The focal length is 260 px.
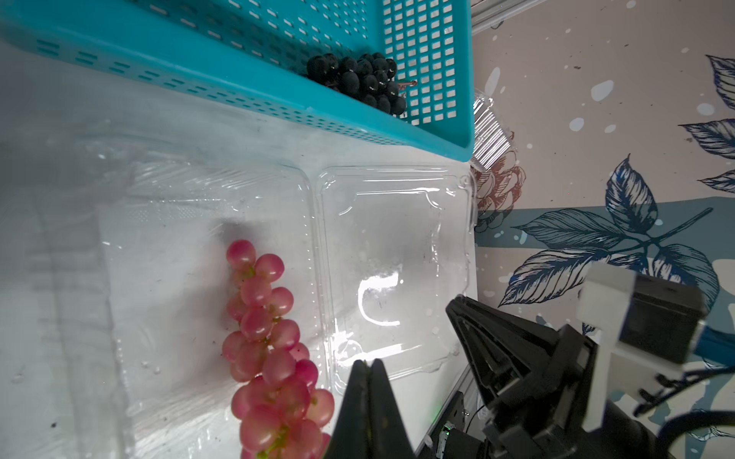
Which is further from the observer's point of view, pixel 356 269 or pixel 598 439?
pixel 356 269

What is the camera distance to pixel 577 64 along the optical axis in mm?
498

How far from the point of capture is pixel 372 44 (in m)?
0.31

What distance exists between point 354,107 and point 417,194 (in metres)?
0.28

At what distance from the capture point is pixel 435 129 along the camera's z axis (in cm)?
29.1

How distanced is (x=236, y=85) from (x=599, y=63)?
0.66m

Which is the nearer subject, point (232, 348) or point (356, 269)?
point (232, 348)

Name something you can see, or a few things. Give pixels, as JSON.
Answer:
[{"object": "clear open container", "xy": [179, 239]}]

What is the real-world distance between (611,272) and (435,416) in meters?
0.40

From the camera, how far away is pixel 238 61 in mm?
85

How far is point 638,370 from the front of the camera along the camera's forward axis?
0.15 m

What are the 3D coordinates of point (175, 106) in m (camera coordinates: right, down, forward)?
(-0.118, -0.068, 0.159)

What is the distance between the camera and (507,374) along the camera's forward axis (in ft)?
0.65

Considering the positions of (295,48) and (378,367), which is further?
(295,48)

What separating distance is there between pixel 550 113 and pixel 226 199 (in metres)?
0.63

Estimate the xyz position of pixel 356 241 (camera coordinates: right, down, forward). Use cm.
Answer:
(-1.1, 1.8, 28.6)

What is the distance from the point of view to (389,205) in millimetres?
339

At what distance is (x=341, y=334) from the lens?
0.875 feet
